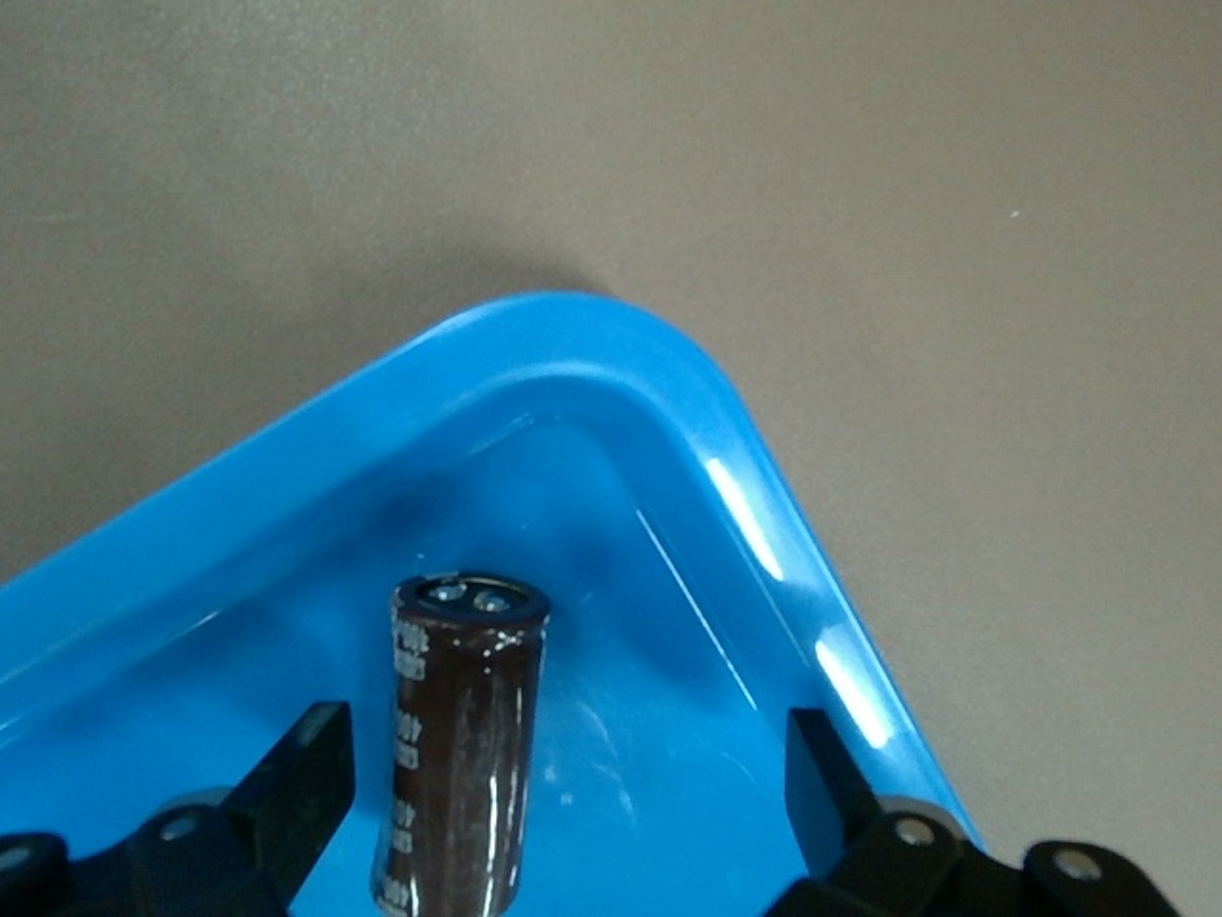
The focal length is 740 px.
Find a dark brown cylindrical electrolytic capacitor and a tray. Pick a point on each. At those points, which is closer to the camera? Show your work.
Dark brown cylindrical electrolytic capacitor: at (468, 629), depth ≈ 12.4 cm
Tray: at (548, 440), depth ≈ 15.1 cm
Compare the depths: 12.4 < 15.1
Answer: dark brown cylindrical electrolytic capacitor
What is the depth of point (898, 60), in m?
0.150
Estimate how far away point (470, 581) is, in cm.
14.6
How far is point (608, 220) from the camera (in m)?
0.147
